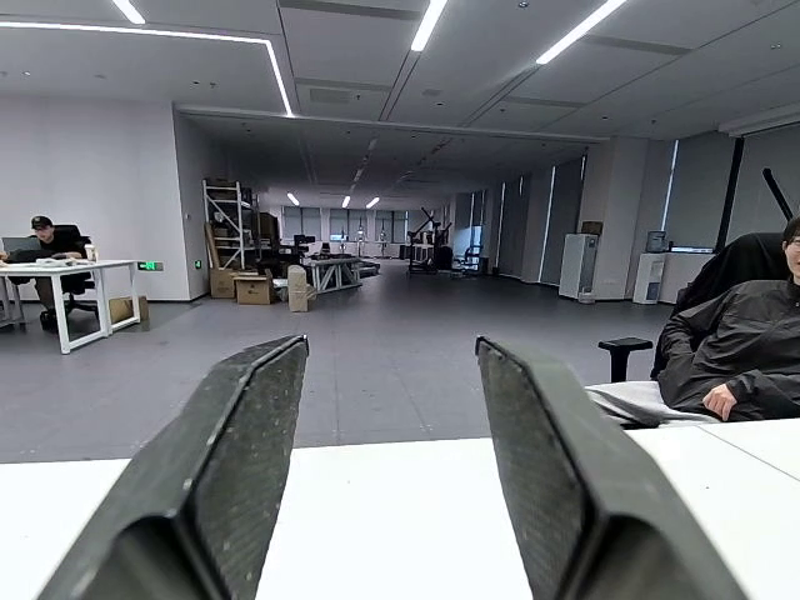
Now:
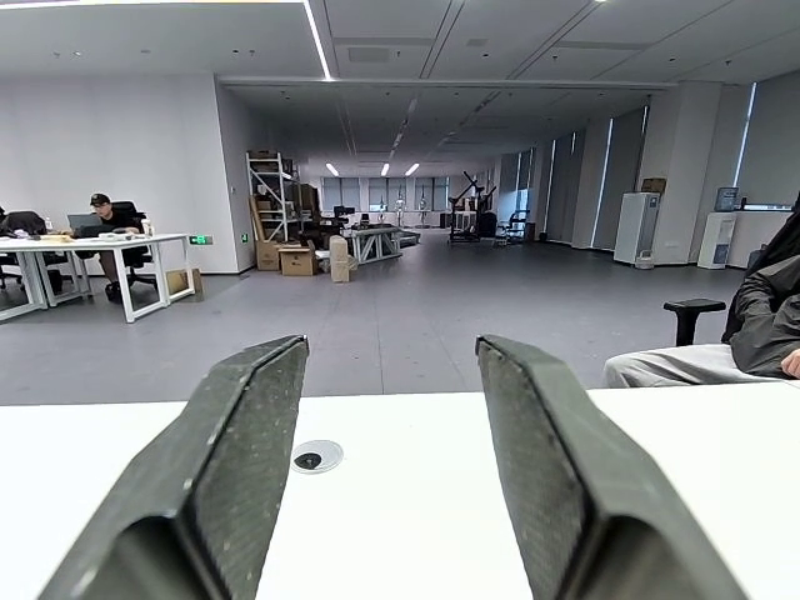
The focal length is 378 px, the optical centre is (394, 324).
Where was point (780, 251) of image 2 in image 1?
[699, 295]
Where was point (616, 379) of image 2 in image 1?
hidden
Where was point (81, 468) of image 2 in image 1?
out of view
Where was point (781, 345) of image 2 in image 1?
[701, 382]
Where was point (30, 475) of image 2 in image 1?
out of view
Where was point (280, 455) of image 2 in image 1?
on the gripper
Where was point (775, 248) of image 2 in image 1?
[694, 291]
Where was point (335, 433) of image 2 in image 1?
hidden
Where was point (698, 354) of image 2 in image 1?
[629, 390]
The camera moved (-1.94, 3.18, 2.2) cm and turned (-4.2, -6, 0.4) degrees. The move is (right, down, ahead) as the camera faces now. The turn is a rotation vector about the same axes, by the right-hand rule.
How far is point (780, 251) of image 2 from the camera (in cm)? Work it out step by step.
Match in image 1: (699, 295)
Lens distortion: small
With the camera's turn undone = (699, 295) rotated by (4.2, 6, -0.4) degrees = (774, 260)
Disparity in y = 260 - 251 = 9 px, too small to triangulate
Estimated depth ≈ 125.9 cm
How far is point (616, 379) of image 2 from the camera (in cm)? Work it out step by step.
Match in image 1: hidden, so can't triangulate
Estimated depth ≈ 123.2 cm
